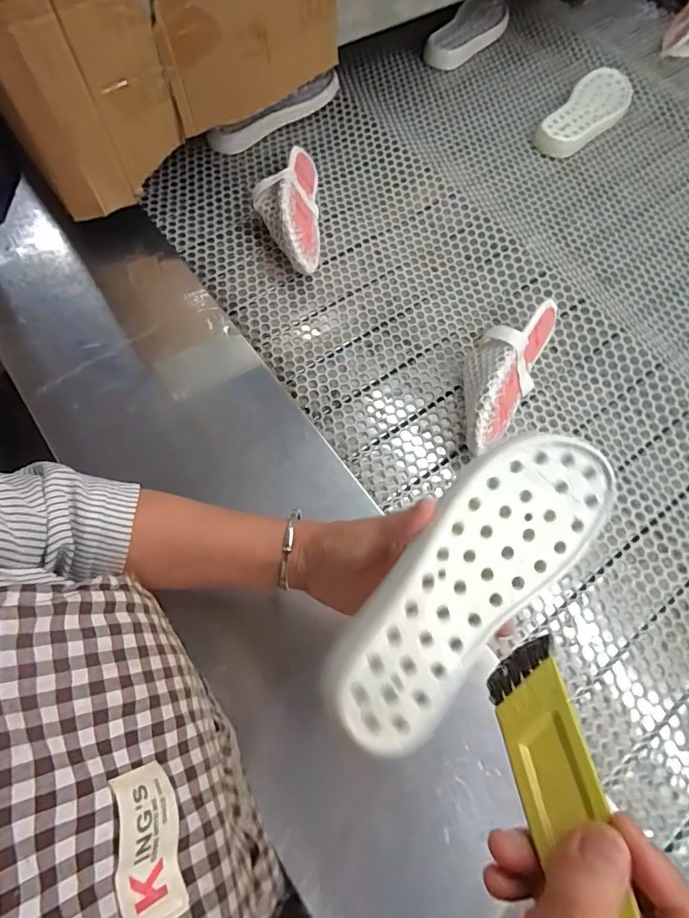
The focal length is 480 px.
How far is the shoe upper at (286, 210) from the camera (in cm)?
67.0
